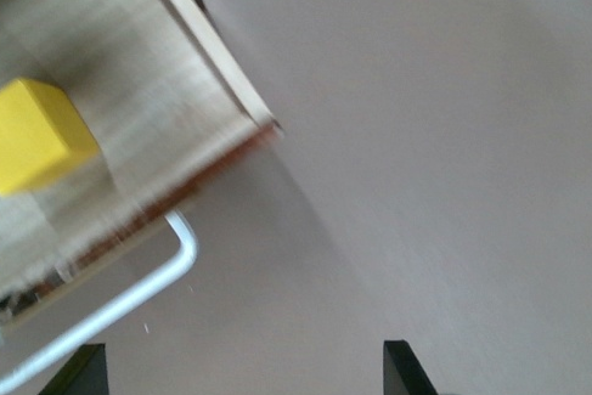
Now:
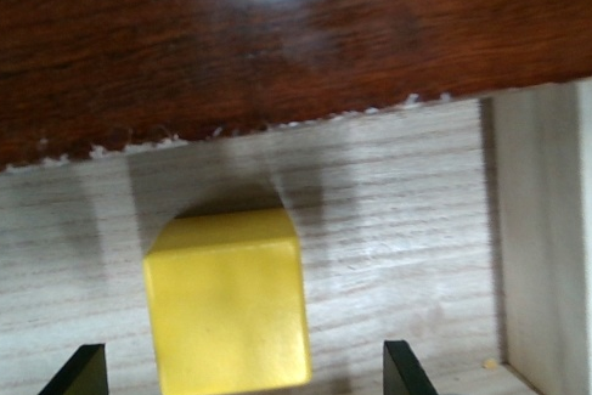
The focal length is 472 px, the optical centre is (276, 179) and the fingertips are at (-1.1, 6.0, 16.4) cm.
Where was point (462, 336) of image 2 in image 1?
[210, 115]
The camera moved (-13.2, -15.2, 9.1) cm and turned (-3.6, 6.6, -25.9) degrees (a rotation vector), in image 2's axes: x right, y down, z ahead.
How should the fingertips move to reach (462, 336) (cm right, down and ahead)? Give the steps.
Match in image 1: (210, 115)
Lens distortion: small
With the camera's turn undone = (210, 115) rotated by (3.6, -6.6, 25.9) degrees = (197, 48)
Parallax in y = 48 - 336 = -288 px
Pixels from centre = 48 - 179 = -131 px
Depth = (focal length * move down - pixels from centre * move ahead) / parallax = (472 * (-15.2) - (-131) * 9.1) / (-288) = (-7174.4 - (-1192.1)) / (-288) = -5982.3 / (-288) = 20.8 cm
Right of the camera = (x - centre x) * depth / focal length = (462 - 276) * 20.8 / 472 = 8.2 cm
Down from the camera = (y - centre y) * depth / focal length = (336 - 179) * 20.8 / 472 = 6.9 cm
Offset = (right, down, depth) - fingertips = (8.2, 6.9, 20.8) - (-1.1, 6.0, 16.4) = (9.3, 0.9, 4.4) cm
Would the fingertips close on that exact spot? no
